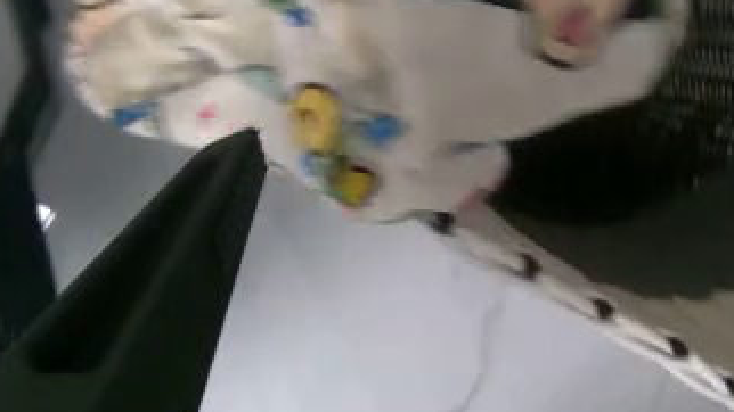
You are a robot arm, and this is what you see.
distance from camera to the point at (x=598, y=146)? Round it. 68 centimetres
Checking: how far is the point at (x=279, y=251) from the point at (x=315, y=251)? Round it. 3 centimetres
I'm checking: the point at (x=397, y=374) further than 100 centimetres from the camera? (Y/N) N
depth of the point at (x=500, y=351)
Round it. 77 centimetres
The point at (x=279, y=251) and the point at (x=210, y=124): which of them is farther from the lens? the point at (x=279, y=251)
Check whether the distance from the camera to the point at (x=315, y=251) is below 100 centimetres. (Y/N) Y
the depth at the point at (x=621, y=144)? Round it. 67 centimetres
